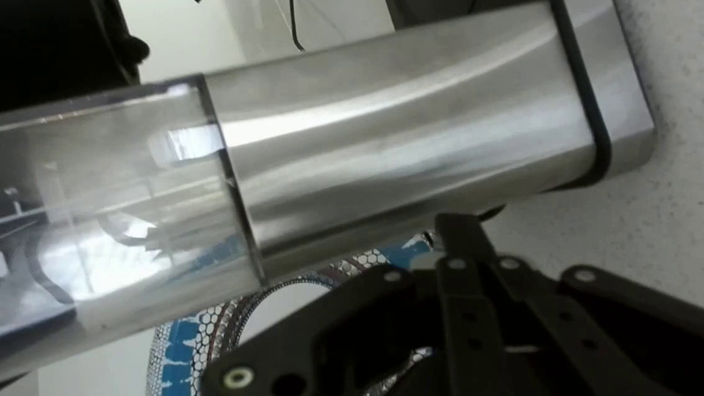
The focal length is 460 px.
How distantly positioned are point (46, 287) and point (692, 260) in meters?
0.272

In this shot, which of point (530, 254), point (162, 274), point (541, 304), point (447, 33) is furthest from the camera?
point (530, 254)

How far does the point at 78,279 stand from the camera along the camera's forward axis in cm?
15.6

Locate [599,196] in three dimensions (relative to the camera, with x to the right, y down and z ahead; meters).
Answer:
(0.145, -0.001, 0.261)

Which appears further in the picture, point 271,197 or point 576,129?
point 576,129

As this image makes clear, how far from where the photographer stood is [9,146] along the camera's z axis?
0.156 m

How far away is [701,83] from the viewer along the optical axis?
0.609 ft

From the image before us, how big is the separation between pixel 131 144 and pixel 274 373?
0.364ft

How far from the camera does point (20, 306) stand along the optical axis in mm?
152

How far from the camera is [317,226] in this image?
17.2 cm

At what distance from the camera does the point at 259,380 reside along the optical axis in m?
0.085

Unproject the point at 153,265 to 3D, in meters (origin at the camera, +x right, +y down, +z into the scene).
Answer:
(-0.068, 0.023, 0.161)

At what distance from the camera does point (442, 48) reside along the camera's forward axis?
189 mm

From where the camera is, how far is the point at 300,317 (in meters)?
0.103

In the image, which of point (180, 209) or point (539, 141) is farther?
point (539, 141)

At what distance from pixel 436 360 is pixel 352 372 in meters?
0.025

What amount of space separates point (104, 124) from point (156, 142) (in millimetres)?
18

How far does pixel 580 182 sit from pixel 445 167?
0.266 feet

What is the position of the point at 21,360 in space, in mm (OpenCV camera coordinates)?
(-109, 54, 156)

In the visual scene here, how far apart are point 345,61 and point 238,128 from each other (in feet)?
0.163

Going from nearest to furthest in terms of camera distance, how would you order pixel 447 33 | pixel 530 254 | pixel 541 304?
1. pixel 541 304
2. pixel 447 33
3. pixel 530 254

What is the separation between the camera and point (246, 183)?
0.545ft

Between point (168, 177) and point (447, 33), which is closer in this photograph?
point (168, 177)
